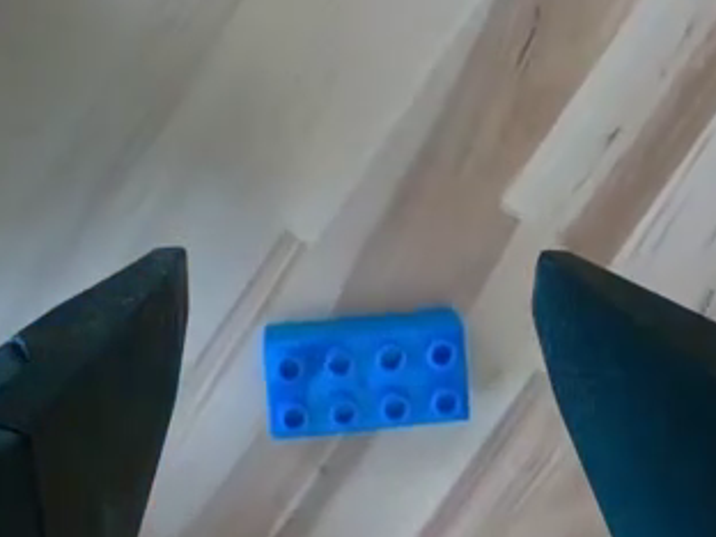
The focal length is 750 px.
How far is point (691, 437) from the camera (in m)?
0.07
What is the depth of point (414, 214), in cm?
25.9
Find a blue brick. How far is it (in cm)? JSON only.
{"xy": [366, 372], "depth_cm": 24.4}
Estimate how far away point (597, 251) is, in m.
0.26
